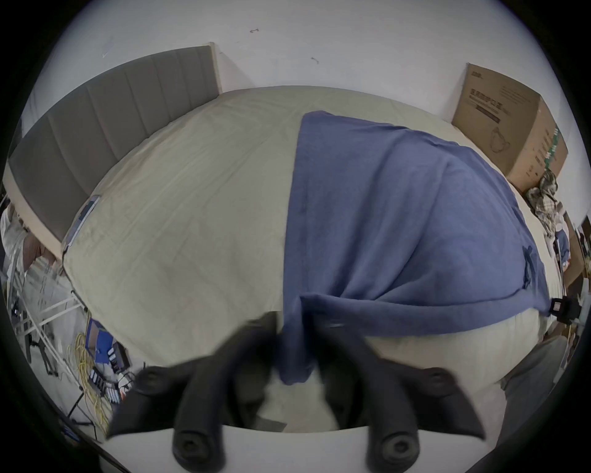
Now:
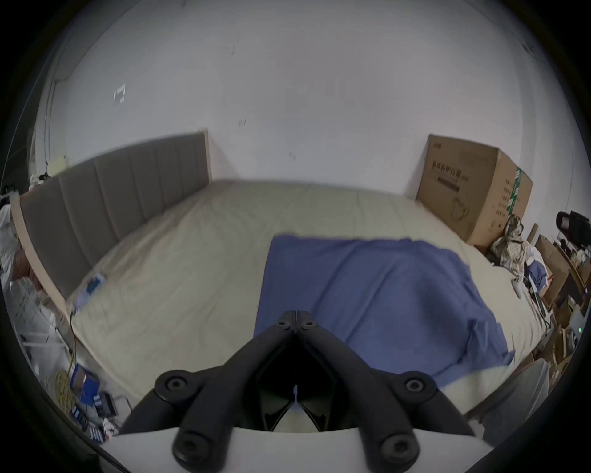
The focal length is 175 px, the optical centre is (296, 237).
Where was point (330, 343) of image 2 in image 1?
on the gripper
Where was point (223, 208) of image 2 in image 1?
[239, 103]
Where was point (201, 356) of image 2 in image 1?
[204, 246]
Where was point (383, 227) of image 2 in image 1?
[426, 131]
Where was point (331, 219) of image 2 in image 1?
[369, 112]
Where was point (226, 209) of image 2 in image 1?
[242, 103]
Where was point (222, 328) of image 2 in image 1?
[240, 202]
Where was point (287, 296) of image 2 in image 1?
[334, 164]
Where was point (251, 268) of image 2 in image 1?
[279, 139]
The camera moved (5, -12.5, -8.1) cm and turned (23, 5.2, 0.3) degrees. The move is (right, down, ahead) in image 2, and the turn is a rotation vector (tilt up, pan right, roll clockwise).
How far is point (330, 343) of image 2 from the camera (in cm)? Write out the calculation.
Same point in image 1: it moves with the camera, so can't triangulate
Depth ≈ 7.2 cm
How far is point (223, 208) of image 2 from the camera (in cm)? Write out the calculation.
Same point in image 1: (239, 103)
Lens distortion: too large to triangulate
Depth ≈ 66.9 cm
